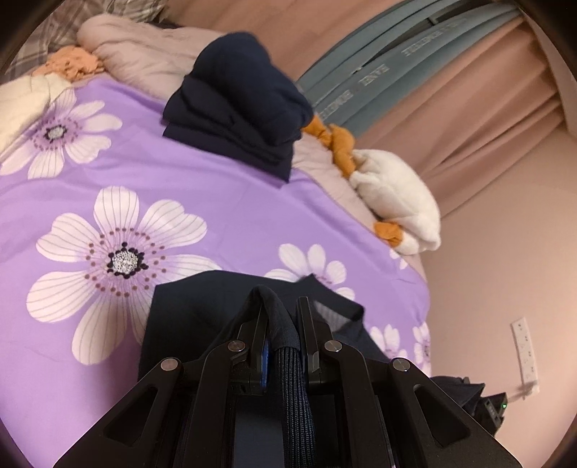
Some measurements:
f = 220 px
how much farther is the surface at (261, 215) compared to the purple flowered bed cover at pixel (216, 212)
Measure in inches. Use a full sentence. The additional distance from the camera to the surface at (261, 215), beyond the purple flowered bed cover at pixel (216, 212), is 2.8 in.
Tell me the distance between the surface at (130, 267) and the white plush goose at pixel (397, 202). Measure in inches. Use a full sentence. The distance from the surface at (130, 267) to the white plush goose at pixel (397, 202) is 27.5 in.
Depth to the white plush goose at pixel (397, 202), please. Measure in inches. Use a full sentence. In camera coordinates, the white plush goose at pixel (397, 202) has a depth of 25.0 in.
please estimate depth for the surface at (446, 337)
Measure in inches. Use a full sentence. The range from the camera to the surface at (446, 337) is 34.6 in.
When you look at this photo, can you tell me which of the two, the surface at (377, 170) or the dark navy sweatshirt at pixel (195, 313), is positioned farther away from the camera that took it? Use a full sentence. Ranking the surface at (377, 170) and the dark navy sweatshirt at pixel (195, 313) by depth, the farther comes out as the surface at (377, 170).
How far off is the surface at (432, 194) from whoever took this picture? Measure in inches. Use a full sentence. The surface at (432, 194) is at a depth of 45.5 in.
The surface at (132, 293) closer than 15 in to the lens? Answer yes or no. Yes.
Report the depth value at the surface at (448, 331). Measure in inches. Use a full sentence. The distance from the camera to the surface at (448, 331) comes out to 35.1 in.
